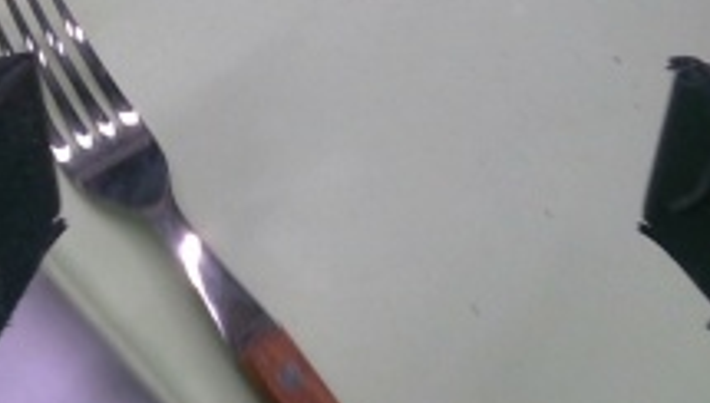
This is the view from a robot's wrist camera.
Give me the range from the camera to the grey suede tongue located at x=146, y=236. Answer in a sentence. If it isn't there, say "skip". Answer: skip
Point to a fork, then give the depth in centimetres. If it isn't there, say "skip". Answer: x=156, y=203, 17.7 cm
